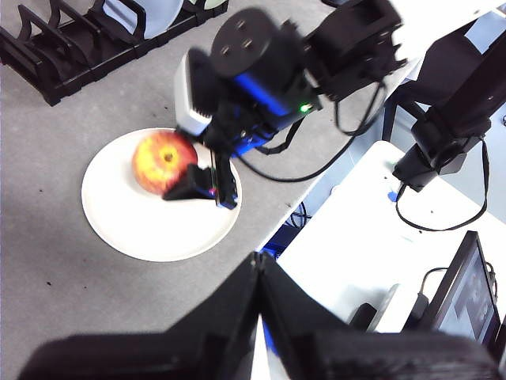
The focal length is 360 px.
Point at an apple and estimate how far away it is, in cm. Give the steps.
Position in the image: (162, 161)
Edges: (141, 139), (178, 178)
Apparent span = √((178 − 141)² + (178 − 139)²) = 54 px
True span ≈ 6.2 cm
Depth = focal length × true span / apparent span = 360 × 6.2 / 54 = 41.3 cm
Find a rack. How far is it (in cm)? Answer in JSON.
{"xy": [55, 55], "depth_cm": 51.9}
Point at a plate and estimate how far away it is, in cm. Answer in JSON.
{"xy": [135, 229], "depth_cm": 44.8}
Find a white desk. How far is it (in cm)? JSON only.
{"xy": [371, 238], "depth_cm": 53.4}
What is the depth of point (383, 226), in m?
0.55
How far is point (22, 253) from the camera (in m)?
0.41
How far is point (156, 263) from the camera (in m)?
0.44
